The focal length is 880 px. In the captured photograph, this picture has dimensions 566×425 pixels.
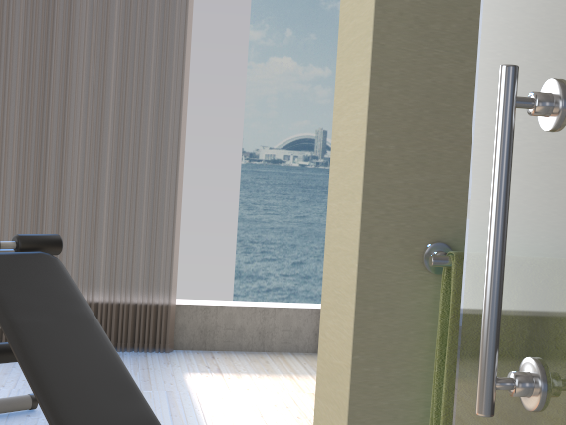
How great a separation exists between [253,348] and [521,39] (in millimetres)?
4359

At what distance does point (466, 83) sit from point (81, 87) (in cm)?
379

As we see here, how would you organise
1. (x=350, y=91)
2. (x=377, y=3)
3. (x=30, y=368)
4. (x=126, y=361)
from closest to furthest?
(x=377, y=3) < (x=350, y=91) < (x=30, y=368) < (x=126, y=361)

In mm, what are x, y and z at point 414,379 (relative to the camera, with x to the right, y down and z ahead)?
(186, 237, 1255)

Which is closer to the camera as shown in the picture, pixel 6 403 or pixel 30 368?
pixel 30 368

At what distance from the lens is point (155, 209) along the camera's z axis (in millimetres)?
4837

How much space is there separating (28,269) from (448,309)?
7.56ft

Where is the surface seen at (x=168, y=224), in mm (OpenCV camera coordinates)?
(-627, 65, 4846)

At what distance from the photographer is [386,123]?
1.22m

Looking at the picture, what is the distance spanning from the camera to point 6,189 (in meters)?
4.68

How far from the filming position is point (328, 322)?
1374mm

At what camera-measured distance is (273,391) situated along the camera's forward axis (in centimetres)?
420

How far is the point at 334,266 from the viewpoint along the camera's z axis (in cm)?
135

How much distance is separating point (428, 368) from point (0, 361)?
262cm

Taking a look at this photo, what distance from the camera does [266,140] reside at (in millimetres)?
35813

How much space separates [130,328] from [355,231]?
3.76m

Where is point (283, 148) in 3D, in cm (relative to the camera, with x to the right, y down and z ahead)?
(4, -257, 3556)

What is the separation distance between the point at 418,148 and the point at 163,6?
379cm

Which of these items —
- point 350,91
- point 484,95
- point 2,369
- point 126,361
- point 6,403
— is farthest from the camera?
point 126,361

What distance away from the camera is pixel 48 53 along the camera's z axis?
15.4ft

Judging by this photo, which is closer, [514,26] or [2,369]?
[514,26]

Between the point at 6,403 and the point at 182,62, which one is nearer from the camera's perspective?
the point at 6,403

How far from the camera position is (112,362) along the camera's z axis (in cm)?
298
